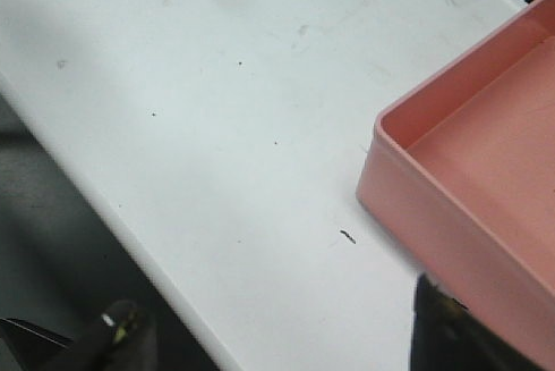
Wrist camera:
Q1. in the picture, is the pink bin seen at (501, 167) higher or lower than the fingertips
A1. Higher.

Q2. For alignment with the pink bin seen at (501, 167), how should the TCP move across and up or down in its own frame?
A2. 0.194 m right, then 0.084 m down.

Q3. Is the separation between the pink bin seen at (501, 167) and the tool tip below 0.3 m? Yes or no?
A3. No.

